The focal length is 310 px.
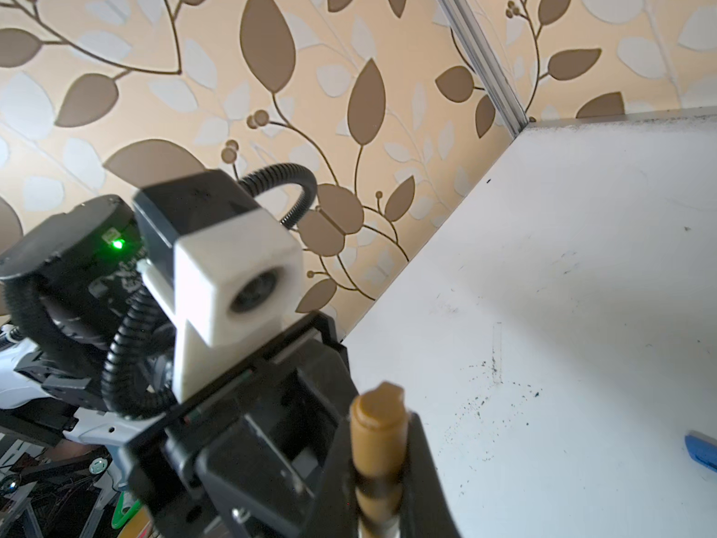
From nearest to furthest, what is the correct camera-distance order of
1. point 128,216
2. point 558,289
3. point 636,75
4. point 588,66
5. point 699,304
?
1. point 128,216
2. point 699,304
3. point 558,289
4. point 636,75
5. point 588,66

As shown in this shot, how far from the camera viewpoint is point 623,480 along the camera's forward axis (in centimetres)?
26.0

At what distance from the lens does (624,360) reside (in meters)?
0.305

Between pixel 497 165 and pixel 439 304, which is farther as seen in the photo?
pixel 497 165

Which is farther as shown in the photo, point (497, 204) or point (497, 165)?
point (497, 165)

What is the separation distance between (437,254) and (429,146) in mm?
245

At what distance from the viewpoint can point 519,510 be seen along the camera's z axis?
0.302m

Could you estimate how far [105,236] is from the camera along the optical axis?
148 mm

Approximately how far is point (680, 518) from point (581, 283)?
0.227 meters

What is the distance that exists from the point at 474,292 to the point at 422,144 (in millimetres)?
364

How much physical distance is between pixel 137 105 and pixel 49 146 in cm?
14.8

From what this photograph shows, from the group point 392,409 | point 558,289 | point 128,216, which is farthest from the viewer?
point 558,289

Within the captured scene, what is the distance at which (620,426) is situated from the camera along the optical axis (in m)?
0.280

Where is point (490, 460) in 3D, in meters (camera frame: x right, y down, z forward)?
(0.150, 0.202, 0.346)

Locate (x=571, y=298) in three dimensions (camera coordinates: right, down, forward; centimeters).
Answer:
(27.3, 3.5, 38.2)

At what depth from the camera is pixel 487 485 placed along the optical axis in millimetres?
335

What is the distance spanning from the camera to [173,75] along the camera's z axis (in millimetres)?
538

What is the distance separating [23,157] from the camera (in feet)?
1.716

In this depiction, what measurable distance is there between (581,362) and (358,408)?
0.371 meters

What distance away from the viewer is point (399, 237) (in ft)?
2.481

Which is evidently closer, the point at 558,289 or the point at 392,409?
the point at 392,409

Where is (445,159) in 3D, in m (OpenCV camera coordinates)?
(0.211, -0.248, 0.724)

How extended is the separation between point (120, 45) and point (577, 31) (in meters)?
0.739
